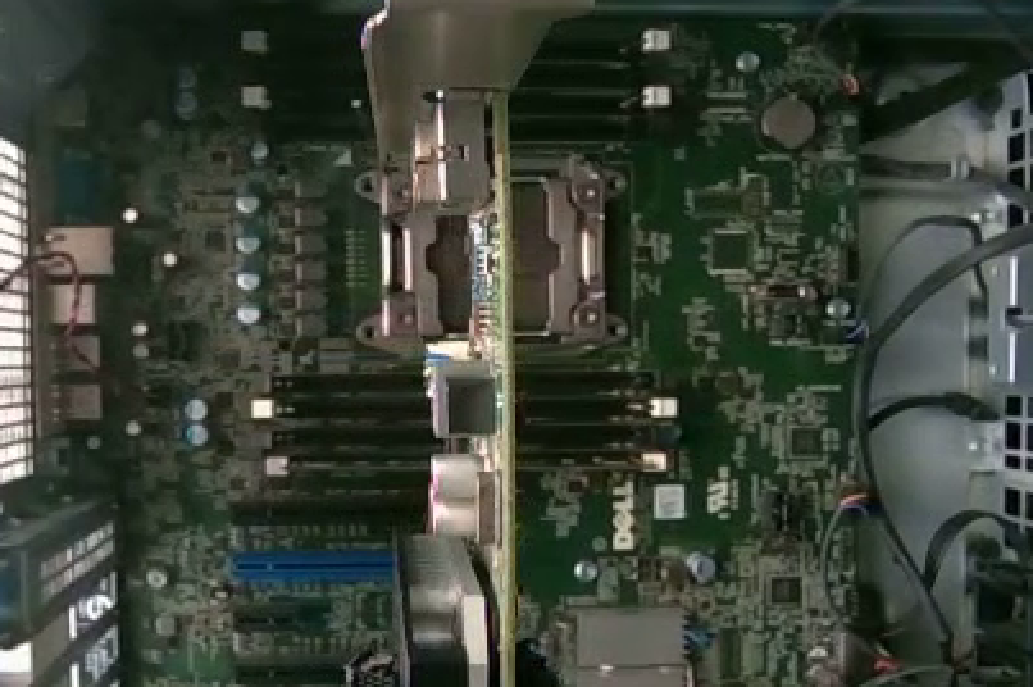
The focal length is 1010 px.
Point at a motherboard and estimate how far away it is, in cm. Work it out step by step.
Location: (280, 308)
Opposite edges: (61, 391), (843, 404)
Size in pixels = √((843 − 61)² + (404 − 391)²) = 782 px
Actual size ≈ 29.6 cm
Distance = focal length × actual size ÷ size in pixels = 1010 × 29.6 ÷ 782 = 38.2 cm
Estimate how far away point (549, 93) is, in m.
0.38
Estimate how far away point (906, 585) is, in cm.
39.8
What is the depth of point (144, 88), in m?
0.38
